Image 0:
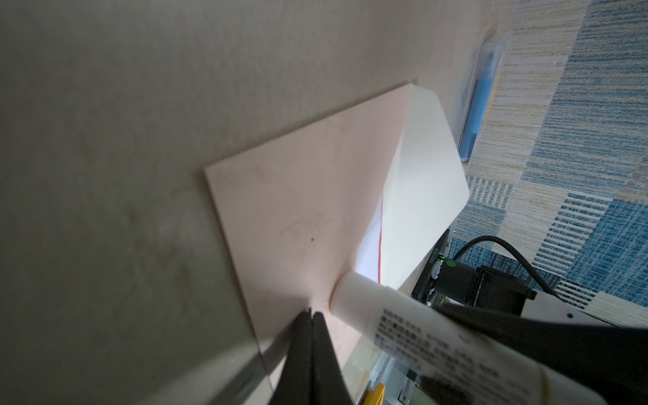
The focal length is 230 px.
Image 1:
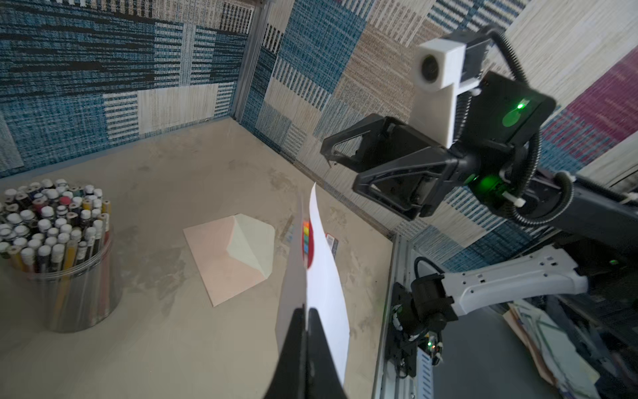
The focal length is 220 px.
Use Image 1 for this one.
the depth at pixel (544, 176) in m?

~0.264 m

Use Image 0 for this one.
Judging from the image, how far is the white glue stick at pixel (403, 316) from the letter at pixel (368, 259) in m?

~0.044 m

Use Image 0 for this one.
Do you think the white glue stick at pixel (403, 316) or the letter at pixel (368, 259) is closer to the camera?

The white glue stick

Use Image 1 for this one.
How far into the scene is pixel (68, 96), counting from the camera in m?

~0.412 m

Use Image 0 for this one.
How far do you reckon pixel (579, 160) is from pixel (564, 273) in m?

~0.271 m

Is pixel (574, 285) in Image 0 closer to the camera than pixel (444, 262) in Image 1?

Yes

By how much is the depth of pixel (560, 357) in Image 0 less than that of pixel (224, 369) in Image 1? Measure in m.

0.268 m

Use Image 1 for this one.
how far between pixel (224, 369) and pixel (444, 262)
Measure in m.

~0.735 m

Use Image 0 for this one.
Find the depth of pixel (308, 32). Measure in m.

~0.057 m

